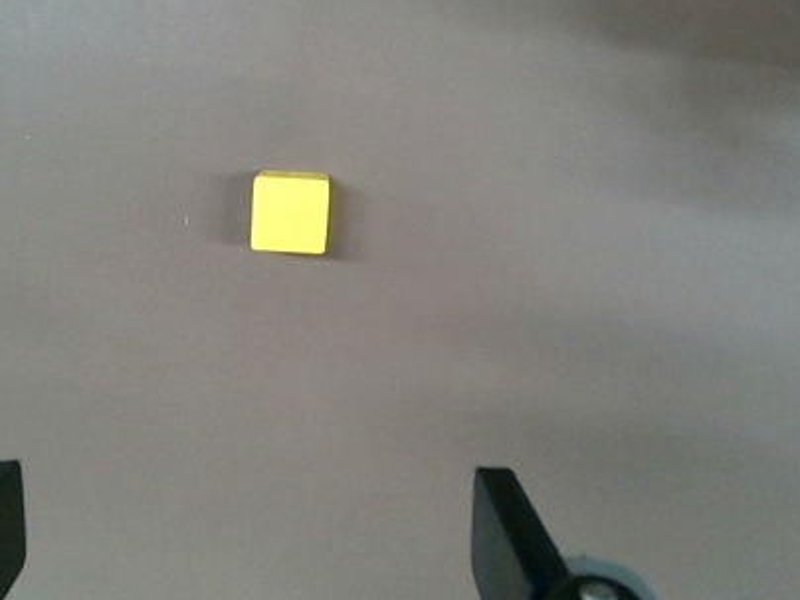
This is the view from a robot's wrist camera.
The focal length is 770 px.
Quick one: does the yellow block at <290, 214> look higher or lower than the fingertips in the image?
higher
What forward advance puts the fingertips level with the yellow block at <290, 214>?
34cm
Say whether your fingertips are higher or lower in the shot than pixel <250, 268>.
lower
